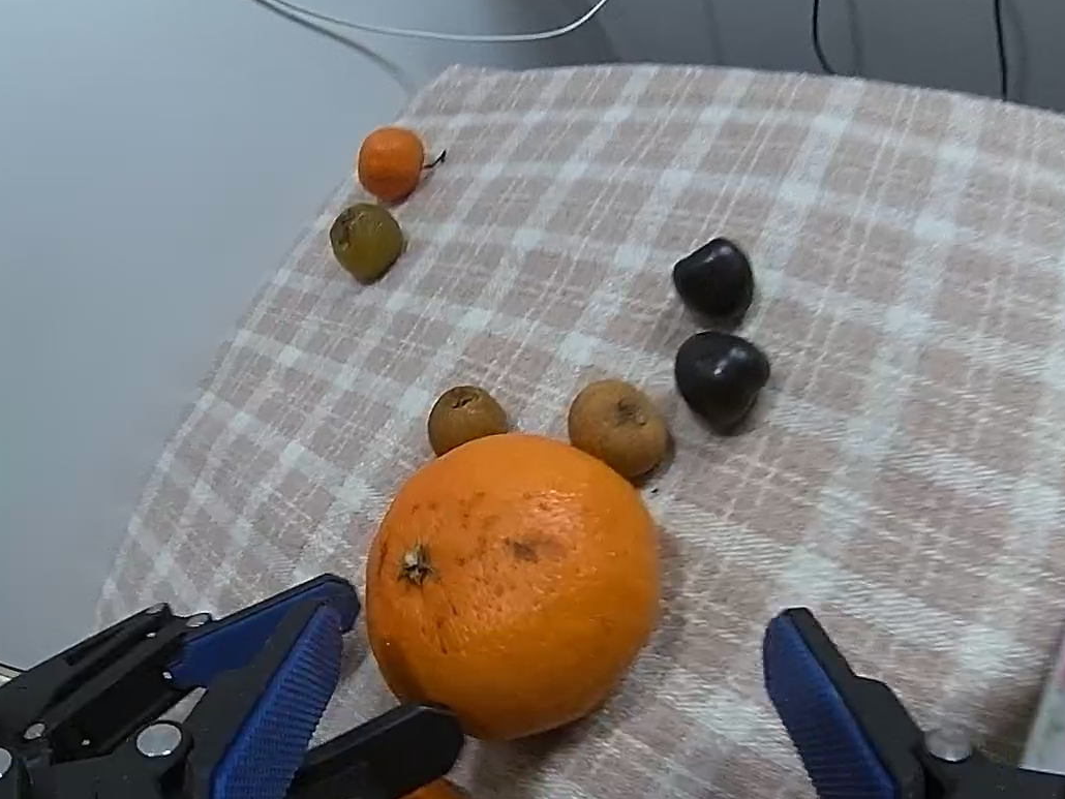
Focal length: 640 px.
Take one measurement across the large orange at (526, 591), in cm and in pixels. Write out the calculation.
Physical size ≈ 6.4 cm
Opposite edges: (382, 523), (640, 646)
Apparent size = √((640 − 382)² + (646 − 523)²) = 286 px
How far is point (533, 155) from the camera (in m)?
0.269
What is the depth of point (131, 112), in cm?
24.0
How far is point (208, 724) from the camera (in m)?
0.074
